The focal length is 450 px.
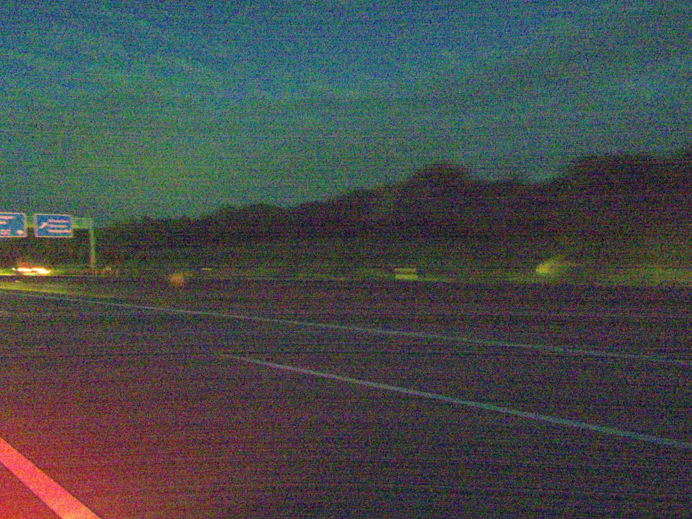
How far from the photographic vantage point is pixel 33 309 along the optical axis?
630 inches

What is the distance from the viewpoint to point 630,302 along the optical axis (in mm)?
8510

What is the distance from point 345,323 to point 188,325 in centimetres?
398

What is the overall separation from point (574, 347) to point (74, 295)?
2410cm

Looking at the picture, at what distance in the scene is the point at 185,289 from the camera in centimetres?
1714

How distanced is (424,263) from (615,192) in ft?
45.9

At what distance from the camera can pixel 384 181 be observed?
1716 inches

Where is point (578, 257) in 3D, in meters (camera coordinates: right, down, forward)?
(14.33, -0.10, 28.98)

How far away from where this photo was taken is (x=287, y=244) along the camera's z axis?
50.6 m

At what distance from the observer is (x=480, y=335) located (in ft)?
29.3

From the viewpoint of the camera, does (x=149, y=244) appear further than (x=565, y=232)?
Yes

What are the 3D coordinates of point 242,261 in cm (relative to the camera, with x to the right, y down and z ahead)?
(-1187, 25, 5073)

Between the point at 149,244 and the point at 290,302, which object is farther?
the point at 149,244

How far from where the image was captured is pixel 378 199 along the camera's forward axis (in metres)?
42.8

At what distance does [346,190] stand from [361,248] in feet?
43.9

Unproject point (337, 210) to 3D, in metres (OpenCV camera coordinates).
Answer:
(-1.00, -5.31, 49.77)

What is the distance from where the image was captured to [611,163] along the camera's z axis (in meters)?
32.9

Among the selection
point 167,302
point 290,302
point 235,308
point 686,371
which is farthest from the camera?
point 167,302

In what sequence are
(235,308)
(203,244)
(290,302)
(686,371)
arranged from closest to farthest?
(686,371) → (290,302) → (235,308) → (203,244)

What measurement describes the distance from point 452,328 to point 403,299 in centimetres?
166

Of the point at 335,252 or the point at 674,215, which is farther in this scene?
the point at 335,252

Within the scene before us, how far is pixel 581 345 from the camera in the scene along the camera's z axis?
794cm

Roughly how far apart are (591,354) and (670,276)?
68.9 feet
